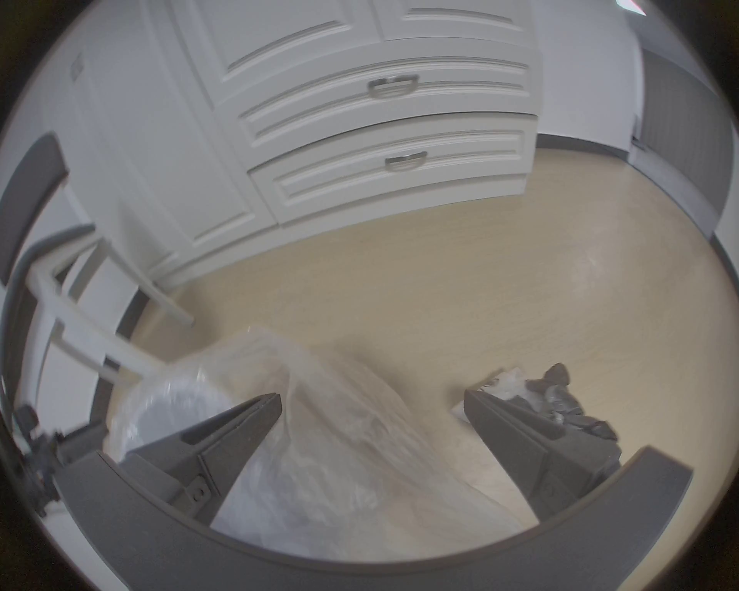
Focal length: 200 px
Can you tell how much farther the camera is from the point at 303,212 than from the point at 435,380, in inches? It's 9.9 inches farther away.
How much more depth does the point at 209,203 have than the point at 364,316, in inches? It's 2.6 inches deeper.
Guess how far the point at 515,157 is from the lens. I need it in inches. Estimated at 16.4 inches.
